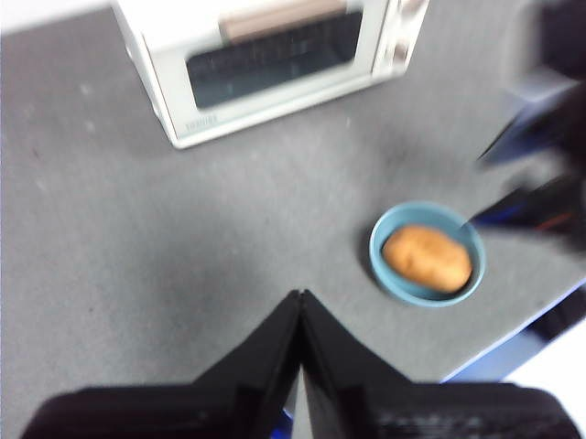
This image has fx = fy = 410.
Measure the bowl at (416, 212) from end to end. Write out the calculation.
Real span ≈ 12.1 cm
Edges: (373, 228), (479, 281)
Span in pixels = √((479 − 373)² + (281 − 228)²) = 119 px
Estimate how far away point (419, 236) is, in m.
0.457
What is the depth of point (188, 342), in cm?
44.4
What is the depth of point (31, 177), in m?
0.533
